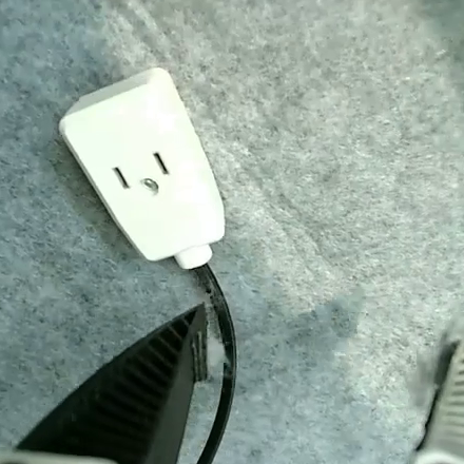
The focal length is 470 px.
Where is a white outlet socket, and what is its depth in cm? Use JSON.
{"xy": [143, 170], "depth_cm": 13.0}
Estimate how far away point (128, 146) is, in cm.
12.7
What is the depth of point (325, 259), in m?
0.160
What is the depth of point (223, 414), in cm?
18.9
